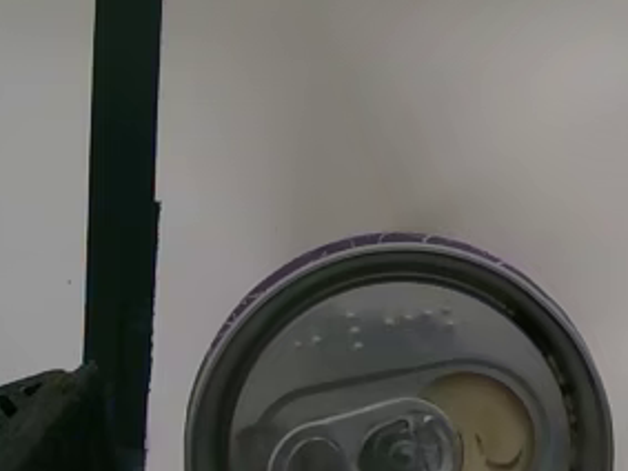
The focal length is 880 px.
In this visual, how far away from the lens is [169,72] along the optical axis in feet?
0.883

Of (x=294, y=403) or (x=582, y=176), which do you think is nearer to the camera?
(x=294, y=403)

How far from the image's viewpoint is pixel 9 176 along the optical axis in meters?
0.270

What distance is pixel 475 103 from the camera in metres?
0.264

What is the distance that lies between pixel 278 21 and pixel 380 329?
17.5 centimetres

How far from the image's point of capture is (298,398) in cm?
11.2

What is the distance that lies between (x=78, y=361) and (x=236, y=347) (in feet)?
0.539

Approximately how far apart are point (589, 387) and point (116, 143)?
18.9 cm

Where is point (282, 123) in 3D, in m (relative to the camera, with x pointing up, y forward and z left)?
(0.032, 0.267, 0.008)

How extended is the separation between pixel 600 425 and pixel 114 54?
20.1 cm

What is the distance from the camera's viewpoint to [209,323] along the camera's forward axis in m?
0.264

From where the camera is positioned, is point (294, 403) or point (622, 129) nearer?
point (294, 403)

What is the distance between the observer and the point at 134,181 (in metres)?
0.268

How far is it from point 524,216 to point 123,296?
121mm

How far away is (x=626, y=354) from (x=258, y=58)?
142 millimetres

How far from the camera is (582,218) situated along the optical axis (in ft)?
0.853

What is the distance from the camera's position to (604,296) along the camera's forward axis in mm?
258

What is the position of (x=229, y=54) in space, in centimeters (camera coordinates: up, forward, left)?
(5.2, 26.9, 2.3)

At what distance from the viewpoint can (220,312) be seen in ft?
0.867

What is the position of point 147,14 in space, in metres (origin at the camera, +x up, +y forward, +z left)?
(0.063, 0.271, 0.046)
